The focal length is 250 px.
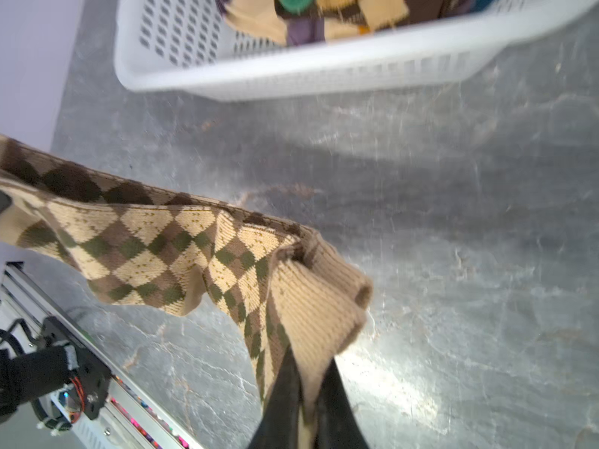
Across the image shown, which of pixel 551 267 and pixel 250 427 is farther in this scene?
pixel 250 427

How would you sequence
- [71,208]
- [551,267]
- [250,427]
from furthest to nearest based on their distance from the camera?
[250,427]
[551,267]
[71,208]

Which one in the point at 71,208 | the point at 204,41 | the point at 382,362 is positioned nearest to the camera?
the point at 71,208

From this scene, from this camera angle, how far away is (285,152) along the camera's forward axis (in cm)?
27.5

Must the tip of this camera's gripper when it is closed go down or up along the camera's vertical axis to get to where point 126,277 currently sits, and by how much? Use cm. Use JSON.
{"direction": "up", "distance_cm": 1.9}

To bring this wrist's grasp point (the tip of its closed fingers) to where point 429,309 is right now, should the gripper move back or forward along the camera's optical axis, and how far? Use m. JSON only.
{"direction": "forward", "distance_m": 0.112}

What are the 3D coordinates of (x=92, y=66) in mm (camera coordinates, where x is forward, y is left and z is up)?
(465, 382, 272)

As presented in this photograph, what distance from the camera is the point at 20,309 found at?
512 mm

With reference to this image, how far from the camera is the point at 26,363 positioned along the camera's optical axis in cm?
36.9

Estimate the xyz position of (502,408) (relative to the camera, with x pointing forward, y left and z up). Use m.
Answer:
(0.184, -0.149, -0.126)

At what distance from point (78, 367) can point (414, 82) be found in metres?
0.582

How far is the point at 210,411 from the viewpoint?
29.7 centimetres

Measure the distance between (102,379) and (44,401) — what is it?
11.6 cm

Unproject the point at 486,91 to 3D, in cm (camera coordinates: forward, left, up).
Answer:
(20.0, -15.2, 10.1)

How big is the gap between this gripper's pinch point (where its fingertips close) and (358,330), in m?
0.028

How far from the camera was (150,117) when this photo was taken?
38.1 centimetres

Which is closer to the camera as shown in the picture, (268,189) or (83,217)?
(83,217)

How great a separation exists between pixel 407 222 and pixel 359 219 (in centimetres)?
4.2

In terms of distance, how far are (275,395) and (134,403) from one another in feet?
1.319

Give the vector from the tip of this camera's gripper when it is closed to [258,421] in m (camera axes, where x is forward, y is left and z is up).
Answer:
(0.173, 0.045, -0.144)

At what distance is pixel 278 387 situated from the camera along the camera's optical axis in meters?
0.077

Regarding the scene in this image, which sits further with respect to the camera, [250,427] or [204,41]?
[204,41]

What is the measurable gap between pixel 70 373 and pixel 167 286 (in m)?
0.396

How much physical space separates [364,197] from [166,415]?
35.3cm

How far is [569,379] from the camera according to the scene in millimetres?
170

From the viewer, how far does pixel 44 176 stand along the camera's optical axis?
132 millimetres

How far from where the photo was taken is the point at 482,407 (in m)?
0.189
